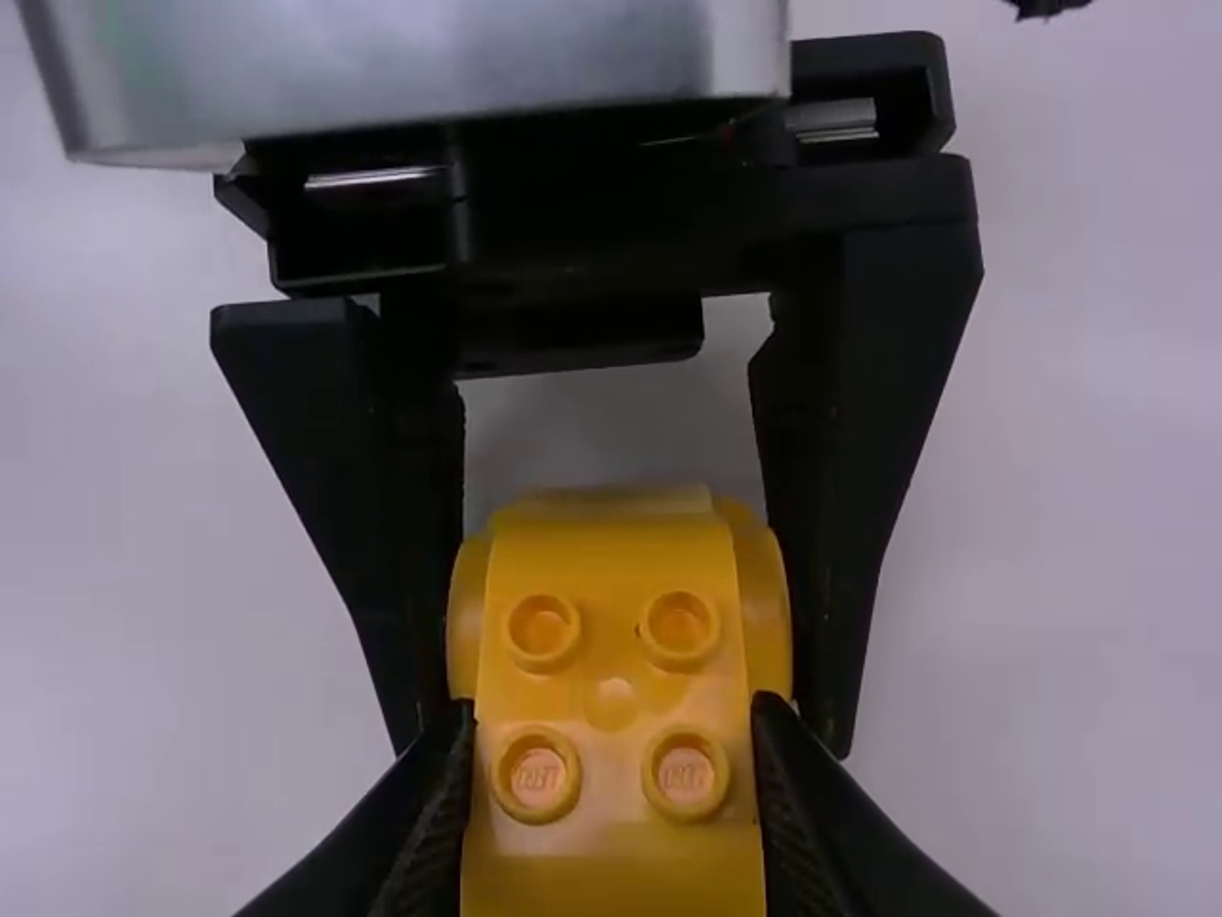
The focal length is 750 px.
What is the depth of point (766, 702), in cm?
8.8
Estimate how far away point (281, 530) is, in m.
0.159
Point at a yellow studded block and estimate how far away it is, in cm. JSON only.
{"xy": [611, 700], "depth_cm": 8.8}
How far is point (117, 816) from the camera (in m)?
0.133
